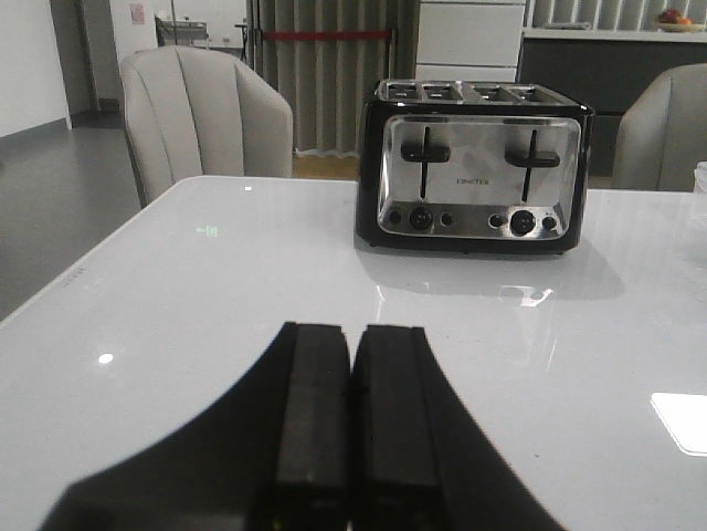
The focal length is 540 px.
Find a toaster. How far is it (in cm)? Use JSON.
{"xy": [472, 166], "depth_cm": 60.4}
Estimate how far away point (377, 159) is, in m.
0.609
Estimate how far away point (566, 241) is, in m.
0.633
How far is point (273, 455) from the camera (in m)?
0.073
